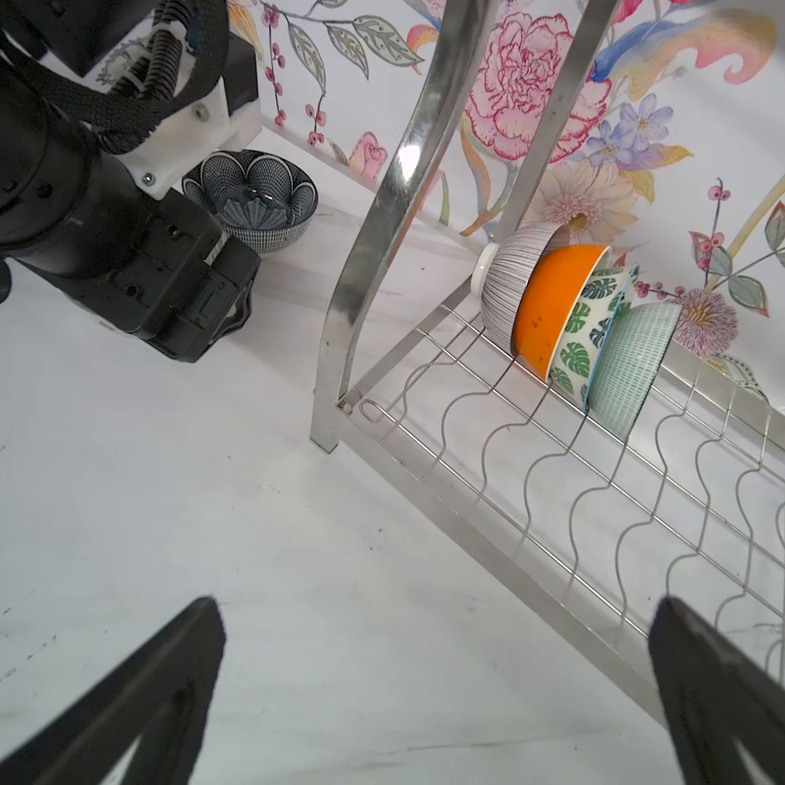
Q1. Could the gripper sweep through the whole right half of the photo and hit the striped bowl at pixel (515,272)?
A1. yes

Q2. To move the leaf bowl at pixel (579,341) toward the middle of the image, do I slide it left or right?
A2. left

